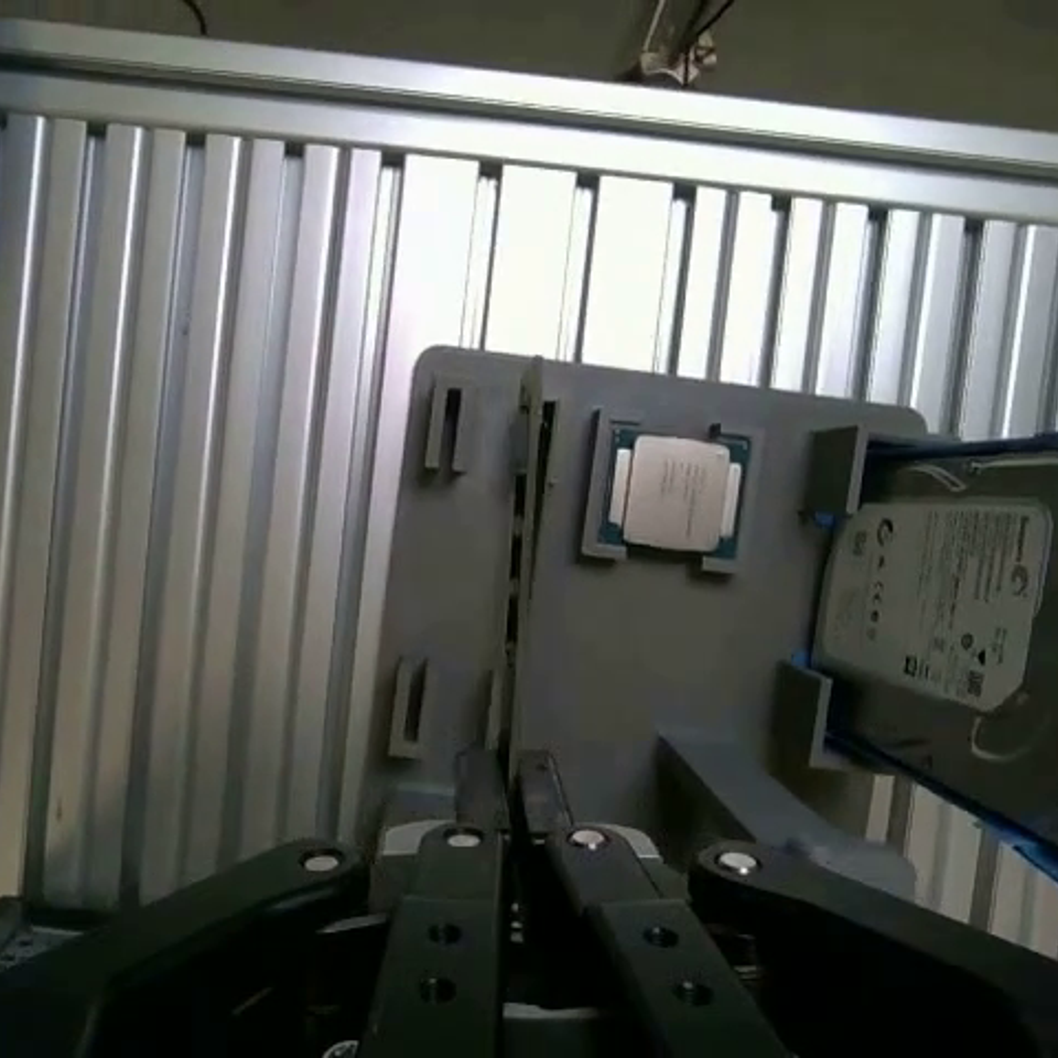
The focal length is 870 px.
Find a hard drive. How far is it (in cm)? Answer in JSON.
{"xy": [979, 651], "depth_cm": 24.7}
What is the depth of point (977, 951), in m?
0.085
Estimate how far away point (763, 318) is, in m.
0.355
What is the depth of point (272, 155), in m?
0.352
